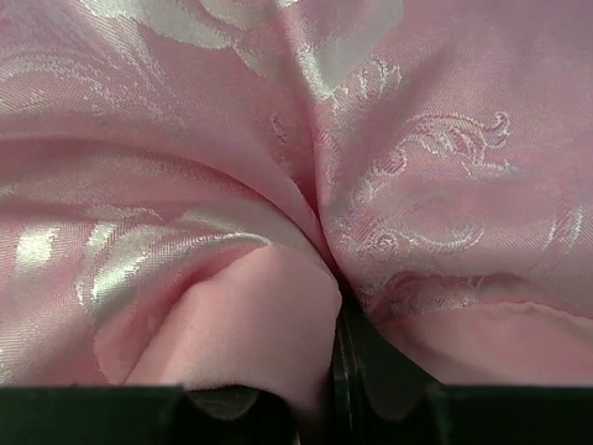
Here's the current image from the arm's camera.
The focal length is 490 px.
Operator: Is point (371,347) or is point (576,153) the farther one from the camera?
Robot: point (576,153)
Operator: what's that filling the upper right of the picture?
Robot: It's pink satiny fabric with a raised, curling pattern.
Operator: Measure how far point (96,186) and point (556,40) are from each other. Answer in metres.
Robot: approx. 0.142 metres
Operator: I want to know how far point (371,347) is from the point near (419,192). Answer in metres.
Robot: approx. 0.053 metres
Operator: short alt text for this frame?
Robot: Gathered pink fabric with shiny swirl pattern
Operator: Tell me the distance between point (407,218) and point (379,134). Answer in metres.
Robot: approx. 0.027 metres
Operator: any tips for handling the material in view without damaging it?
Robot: Grip it gently and avoid dragging it over sharp edges, since the woven threads could snag.
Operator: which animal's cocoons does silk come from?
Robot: Silk comes from the cocoons of silkworms, the caterpillars of the silk moth.
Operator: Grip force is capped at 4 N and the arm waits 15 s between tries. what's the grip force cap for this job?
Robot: The grip force is capped at 4 N.
